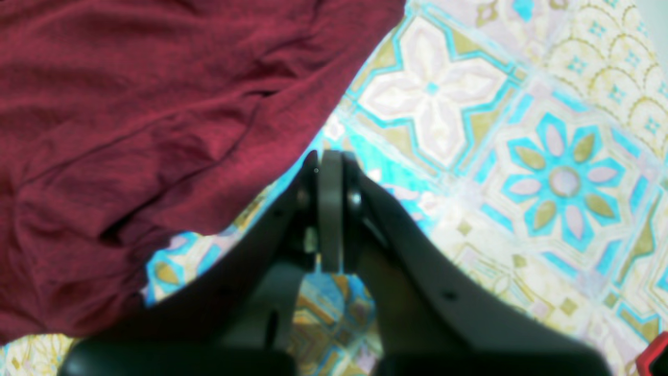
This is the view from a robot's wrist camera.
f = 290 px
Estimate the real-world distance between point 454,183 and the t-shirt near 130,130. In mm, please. 188mm.
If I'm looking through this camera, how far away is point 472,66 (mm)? 170mm.
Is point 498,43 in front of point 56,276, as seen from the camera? No.
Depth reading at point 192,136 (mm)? 164mm.
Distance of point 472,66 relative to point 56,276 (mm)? 259mm.
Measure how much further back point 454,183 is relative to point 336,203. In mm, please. 71mm.
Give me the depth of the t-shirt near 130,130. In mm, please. 164mm.
